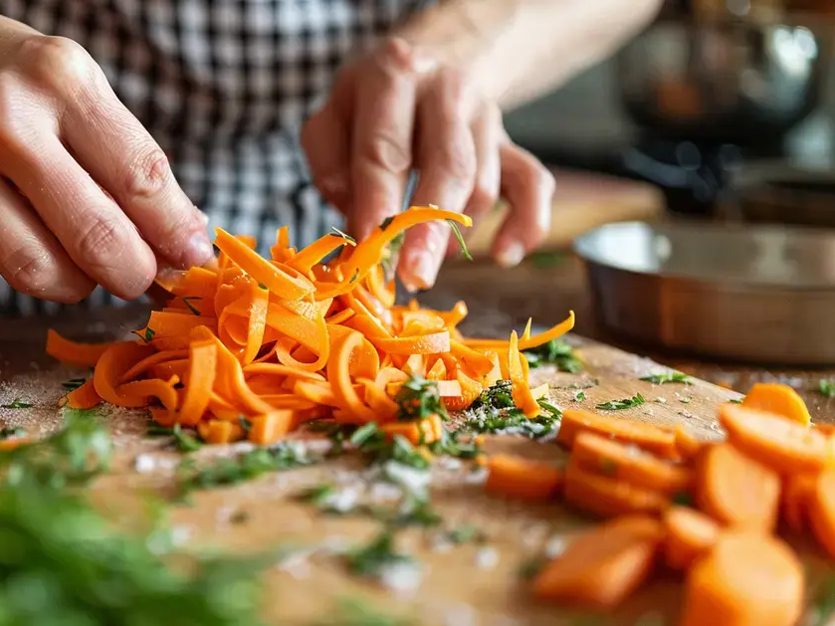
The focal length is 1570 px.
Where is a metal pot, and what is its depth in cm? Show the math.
Location: (723, 79)
Edge pixels: (619, 83), (825, 74)
Size in pixels = sqrt((825 - 619)^2 + (83 - 74)^2) = 206 px
Real size ≈ 15.4 cm
Distance = focal length * real size / size in pixels = 1570 * 15.4 / 206 = 117.4 cm
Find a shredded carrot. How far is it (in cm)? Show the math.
Location: (299, 341)
Edge pixels: (48, 350), (571, 323)
Size in pixels = sqrt((571 - 48)^2 + (350 - 323)^2) = 524 px
Real size ≈ 20.6 cm
Distance = focal length * real size / size in pixels = 1570 * 20.6 / 524 = 61.7 cm
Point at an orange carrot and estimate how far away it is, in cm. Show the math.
Location: (601, 565)
Edge pixels: (538, 597), (662, 529)
Size in pixels = sqrt((662 - 538)^2 + (597 - 529)^2) = 141 px
Real size ≈ 4.3 cm
Distance = focal length * real size / size in pixels = 1570 * 4.3 / 141 = 47.9 cm
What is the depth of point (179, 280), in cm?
65.1
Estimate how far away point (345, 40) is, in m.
0.845
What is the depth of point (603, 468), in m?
0.523
